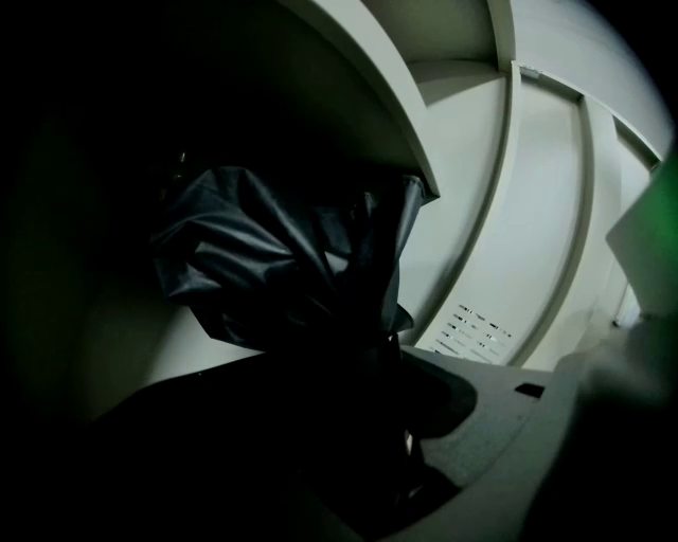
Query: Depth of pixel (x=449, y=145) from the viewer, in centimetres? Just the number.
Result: 13.2
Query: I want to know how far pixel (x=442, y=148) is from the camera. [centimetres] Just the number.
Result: 13.8
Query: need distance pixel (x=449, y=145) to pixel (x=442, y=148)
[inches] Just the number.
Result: 0.4
